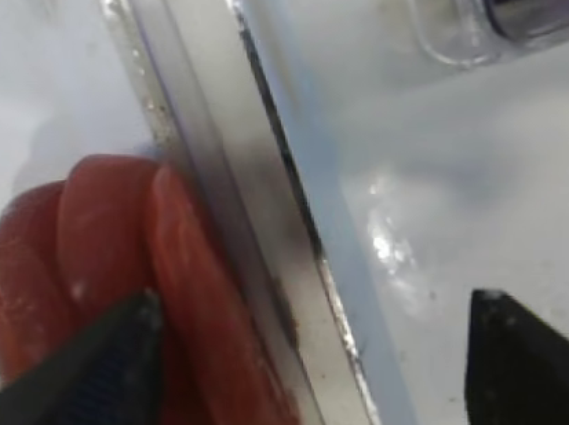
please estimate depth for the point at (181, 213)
5.3in

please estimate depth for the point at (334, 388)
8.0in

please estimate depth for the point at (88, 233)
5.8in

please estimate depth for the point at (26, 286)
5.6in

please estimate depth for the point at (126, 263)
5.8in

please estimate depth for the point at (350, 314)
7.7in

